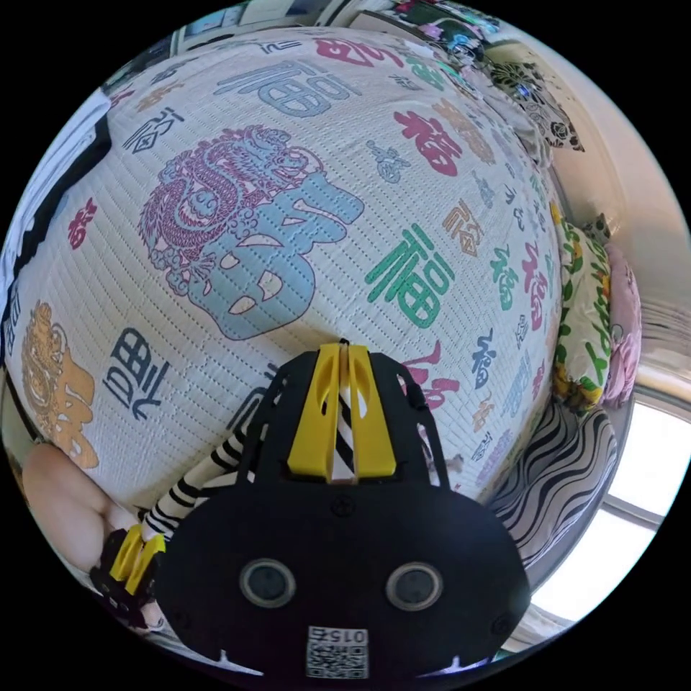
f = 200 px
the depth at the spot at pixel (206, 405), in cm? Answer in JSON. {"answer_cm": 14.9}
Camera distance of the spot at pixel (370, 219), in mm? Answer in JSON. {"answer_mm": 177}
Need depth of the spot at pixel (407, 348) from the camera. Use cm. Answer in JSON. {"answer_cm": 21.7}
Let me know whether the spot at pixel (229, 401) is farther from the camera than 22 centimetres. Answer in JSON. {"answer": false}
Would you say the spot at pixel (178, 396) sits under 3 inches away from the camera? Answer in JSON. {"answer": false}
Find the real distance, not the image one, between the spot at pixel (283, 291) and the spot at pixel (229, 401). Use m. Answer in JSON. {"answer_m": 0.106}
